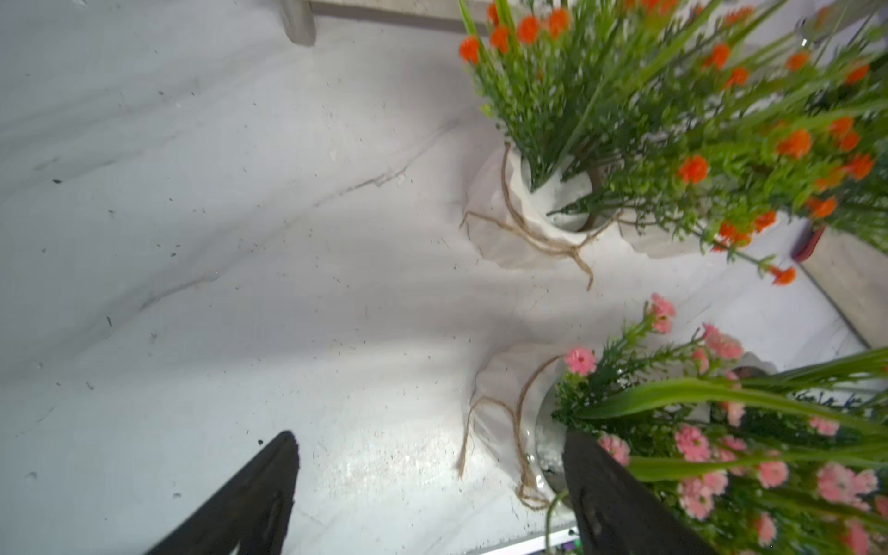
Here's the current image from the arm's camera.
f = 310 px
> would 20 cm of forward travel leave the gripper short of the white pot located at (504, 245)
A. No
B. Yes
A. No
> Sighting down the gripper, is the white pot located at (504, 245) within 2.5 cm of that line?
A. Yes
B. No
B. No
